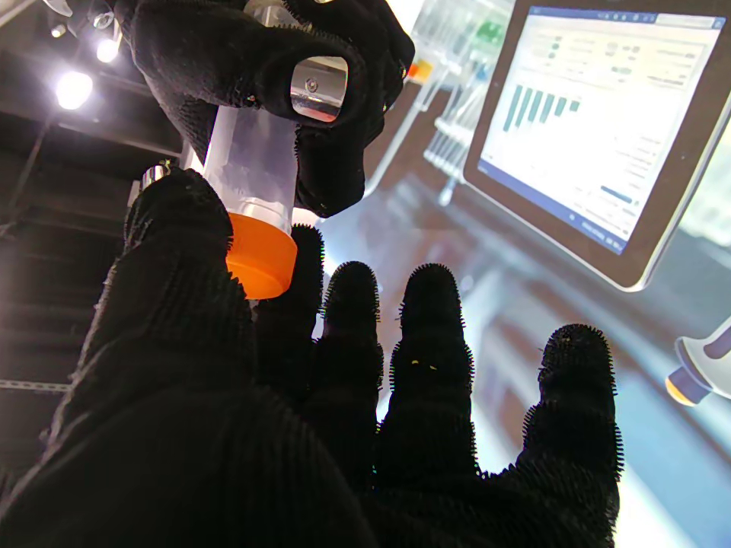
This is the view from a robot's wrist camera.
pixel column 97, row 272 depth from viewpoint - 3.29m
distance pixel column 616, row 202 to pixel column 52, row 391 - 2.98m
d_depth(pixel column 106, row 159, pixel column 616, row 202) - 3.43m
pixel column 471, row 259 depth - 0.79m
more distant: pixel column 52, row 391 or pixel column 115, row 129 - pixel column 115, row 129
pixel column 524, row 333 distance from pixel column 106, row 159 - 4.63m
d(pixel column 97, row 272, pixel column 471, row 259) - 3.51m
